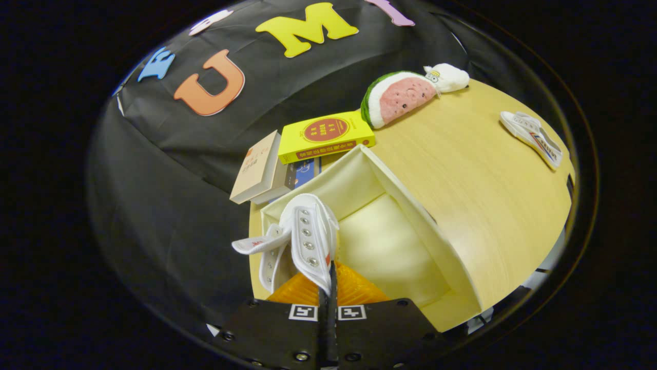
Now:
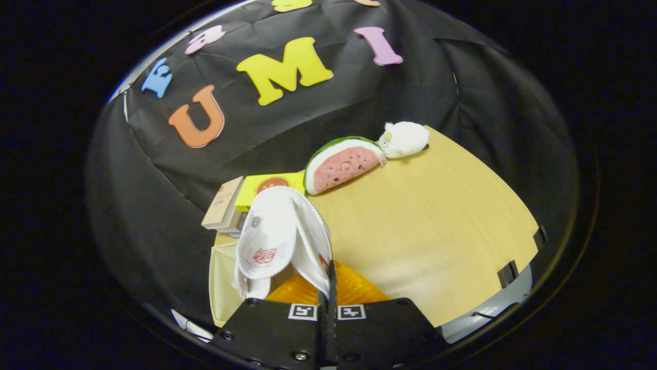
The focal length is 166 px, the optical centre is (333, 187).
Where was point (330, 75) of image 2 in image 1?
[356, 30]
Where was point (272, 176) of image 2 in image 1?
[319, 118]
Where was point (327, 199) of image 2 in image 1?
[395, 129]
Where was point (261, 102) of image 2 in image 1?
[287, 54]
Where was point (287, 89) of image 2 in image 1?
[315, 41]
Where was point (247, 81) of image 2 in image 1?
[269, 39]
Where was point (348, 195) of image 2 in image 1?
[418, 125]
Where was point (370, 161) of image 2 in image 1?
[430, 90]
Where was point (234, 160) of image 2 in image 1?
[260, 119]
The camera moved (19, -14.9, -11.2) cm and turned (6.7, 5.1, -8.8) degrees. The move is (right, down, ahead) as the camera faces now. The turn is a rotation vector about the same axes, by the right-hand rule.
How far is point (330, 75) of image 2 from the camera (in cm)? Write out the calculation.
In image 1: (356, 30)
Lens distortion: too large to triangulate
Depth ≈ 56.3 cm
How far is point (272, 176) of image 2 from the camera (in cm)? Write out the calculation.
In image 1: (319, 118)
Lens distortion: too large to triangulate
Depth ≈ 62.3 cm
